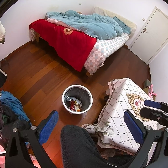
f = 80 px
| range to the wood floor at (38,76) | 93.4 cm |
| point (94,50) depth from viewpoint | 75.2 cm |
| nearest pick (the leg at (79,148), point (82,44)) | the leg at (79,148) |
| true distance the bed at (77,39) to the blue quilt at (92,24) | 27.5 cm |
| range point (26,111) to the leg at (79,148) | 74.4 cm |
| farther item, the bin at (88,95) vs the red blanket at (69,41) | the red blanket |
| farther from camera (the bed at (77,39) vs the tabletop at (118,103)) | the bed |
